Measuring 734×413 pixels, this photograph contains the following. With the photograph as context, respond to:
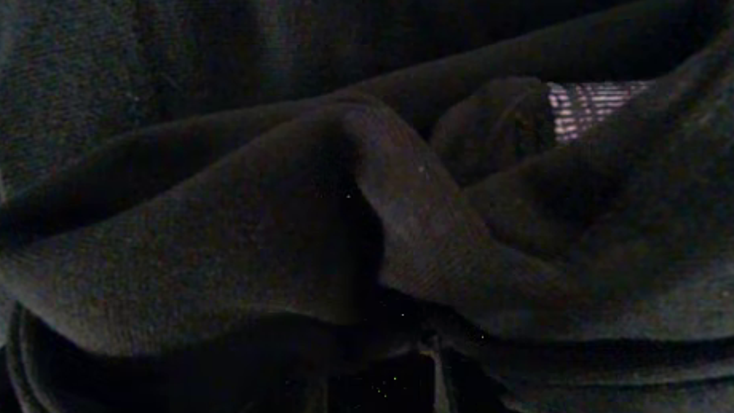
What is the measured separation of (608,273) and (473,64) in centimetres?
4.0

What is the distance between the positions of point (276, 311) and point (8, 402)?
0.184 feet

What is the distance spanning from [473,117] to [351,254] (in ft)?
0.10

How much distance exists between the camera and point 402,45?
0.10m

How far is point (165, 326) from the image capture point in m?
0.08

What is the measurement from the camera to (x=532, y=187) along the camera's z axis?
3.12 inches

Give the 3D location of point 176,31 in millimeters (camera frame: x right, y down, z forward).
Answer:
(-35, -32, 91)

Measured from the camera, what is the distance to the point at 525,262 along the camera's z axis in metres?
0.07

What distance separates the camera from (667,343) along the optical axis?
0.258 feet

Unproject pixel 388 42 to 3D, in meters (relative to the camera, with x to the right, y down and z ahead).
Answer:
(0.004, -0.033, 0.101)

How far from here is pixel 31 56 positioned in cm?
8.6

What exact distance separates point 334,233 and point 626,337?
0.149 ft

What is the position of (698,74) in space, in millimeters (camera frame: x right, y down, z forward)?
(47, -19, 72)

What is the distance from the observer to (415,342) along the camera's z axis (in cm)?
9.2

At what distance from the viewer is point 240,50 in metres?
0.10

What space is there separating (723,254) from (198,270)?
0.07 meters

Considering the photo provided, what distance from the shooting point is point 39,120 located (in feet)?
0.29

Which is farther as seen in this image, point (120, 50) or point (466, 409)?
point (120, 50)

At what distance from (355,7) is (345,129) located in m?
0.04
